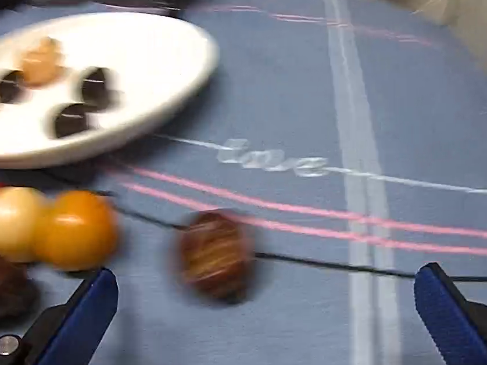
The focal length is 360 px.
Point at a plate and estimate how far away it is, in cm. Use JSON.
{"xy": [169, 48], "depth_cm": 31.5}
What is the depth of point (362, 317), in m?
0.152
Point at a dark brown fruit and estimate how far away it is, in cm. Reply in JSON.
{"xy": [215, 254], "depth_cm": 14.8}
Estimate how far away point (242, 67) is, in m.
0.329
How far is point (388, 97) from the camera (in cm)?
30.7
